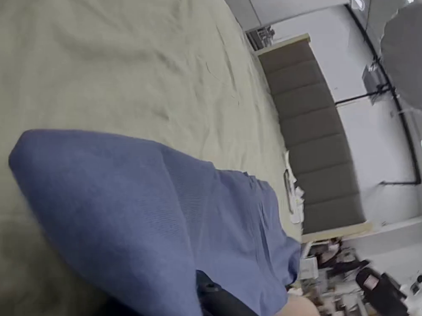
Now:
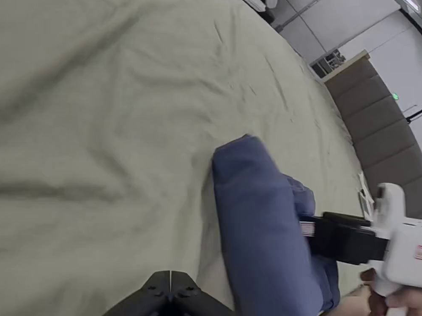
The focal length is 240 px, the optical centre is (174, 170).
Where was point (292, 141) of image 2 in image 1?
[240, 129]
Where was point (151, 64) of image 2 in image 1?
[91, 16]
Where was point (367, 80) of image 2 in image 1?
[304, 63]
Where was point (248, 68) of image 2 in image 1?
[203, 36]
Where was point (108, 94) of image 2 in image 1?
[8, 77]
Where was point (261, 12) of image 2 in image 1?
out of view
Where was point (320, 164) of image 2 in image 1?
[259, 151]
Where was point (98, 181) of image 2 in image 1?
[2, 289]
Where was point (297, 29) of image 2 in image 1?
out of view
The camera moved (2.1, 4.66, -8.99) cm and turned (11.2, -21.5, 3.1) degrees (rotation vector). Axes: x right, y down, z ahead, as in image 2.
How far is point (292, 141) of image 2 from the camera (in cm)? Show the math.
Match in image 1: (240, 129)
Lens distortion: too large to triangulate
Depth ≈ 41.8 cm
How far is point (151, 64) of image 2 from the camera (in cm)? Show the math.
Match in image 1: (91, 16)
Lens distortion: too large to triangulate
Depth ≈ 24.4 cm
